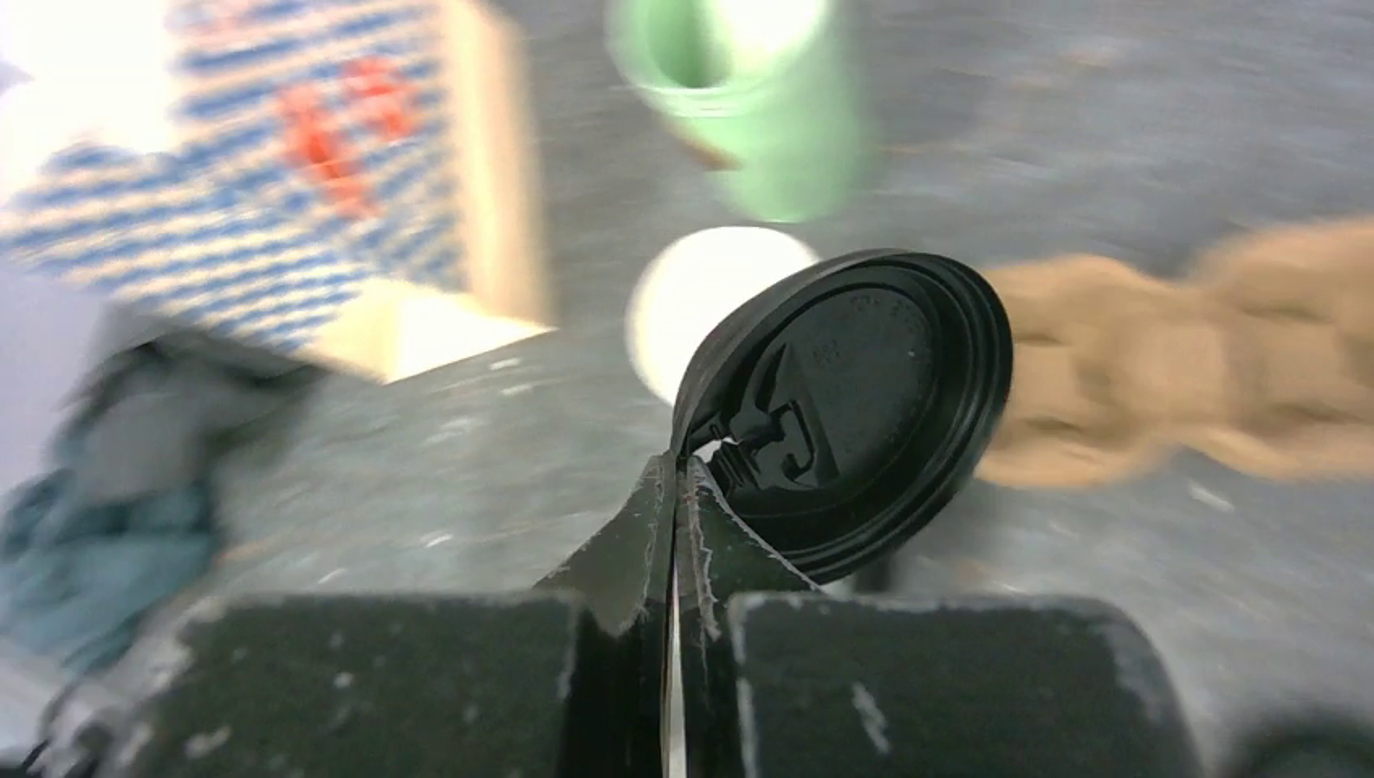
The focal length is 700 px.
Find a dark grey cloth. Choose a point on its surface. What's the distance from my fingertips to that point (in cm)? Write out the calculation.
Where the fingertips would meet: pixel (676, 470), depth ≈ 15.0 cm
Dark grey cloth: pixel (107, 534), depth ≈ 57.3 cm
Ahead = object depth - fingertip depth = 57.3 - 15.0 = 42.3 cm
Right of the fingertips ≈ -47.4 cm
Down from the fingertips ≈ 10.1 cm
Total distance = sqrt(ahead^2 + right^2 + down^2) = sqrt(42.3^2 + (-47.4)^2 + 10.1^2) = 64.3 cm
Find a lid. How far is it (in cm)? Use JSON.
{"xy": [846, 381], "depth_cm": 18.5}
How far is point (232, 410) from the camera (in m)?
0.550
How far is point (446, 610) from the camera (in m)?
0.034
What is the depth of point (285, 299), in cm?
43.9
